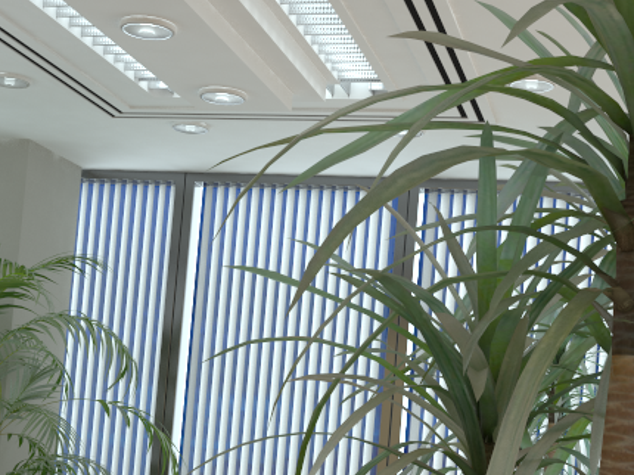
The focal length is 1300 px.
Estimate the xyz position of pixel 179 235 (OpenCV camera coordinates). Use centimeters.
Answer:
(-92, -1, 869)

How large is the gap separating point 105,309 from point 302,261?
1414 mm

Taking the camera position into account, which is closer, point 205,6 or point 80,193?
point 205,6

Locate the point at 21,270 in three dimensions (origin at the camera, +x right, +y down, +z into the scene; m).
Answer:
(-1.55, 0.17, 6.79)

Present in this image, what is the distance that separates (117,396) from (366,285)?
780cm

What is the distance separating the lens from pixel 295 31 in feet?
18.5

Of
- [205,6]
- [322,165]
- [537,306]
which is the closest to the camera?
[537,306]

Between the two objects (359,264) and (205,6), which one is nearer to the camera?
(205,6)

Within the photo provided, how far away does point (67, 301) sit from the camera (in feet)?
28.6

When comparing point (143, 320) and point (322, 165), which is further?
point (143, 320)

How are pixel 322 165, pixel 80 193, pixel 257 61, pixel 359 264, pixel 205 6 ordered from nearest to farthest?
pixel 322 165 → pixel 205 6 → pixel 257 61 → pixel 359 264 → pixel 80 193

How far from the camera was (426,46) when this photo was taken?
18.6 feet

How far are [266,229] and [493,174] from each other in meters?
7.43

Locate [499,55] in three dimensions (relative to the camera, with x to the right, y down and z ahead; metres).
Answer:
(0.17, -0.17, 1.28)

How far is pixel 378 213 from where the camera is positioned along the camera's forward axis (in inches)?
334

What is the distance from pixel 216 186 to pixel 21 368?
71.6 inches

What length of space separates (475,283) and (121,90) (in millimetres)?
5604

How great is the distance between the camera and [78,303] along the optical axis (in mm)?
8947

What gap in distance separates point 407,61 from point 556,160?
4.89 metres

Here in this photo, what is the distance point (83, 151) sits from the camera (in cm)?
836

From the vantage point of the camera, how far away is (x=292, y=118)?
23.1 ft

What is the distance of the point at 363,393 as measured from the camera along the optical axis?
829 centimetres

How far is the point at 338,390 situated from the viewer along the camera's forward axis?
8.34m
